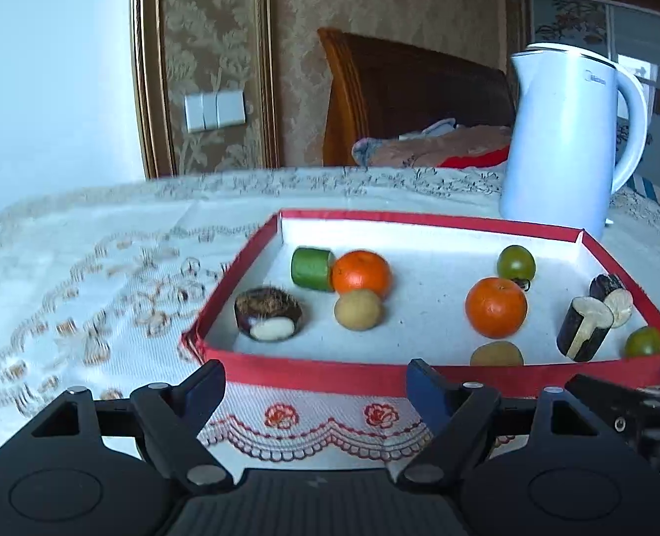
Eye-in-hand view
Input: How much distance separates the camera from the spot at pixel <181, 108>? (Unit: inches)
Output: approx. 32.5in
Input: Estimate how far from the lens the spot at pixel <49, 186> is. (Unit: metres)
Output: approx. 0.716m
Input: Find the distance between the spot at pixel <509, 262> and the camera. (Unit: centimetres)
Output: approx. 27.8cm
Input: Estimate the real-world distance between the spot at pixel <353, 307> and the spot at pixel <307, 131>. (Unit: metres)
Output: approx. 1.089m
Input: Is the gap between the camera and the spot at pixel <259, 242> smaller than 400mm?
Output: yes
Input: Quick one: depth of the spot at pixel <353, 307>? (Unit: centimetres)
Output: approx. 23.7cm
